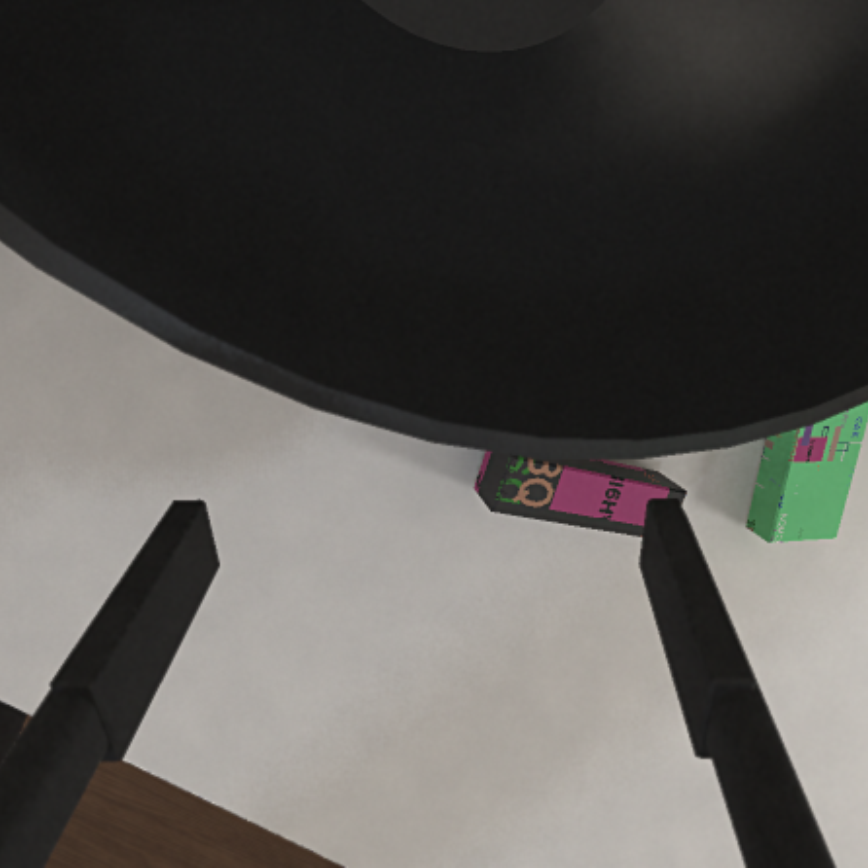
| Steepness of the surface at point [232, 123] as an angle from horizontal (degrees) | 47° |
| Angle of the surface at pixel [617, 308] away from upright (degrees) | 27° |
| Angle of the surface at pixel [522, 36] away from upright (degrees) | 90° |
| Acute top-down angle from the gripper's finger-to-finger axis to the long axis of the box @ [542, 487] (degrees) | 19° |
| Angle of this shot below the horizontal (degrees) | 66° |
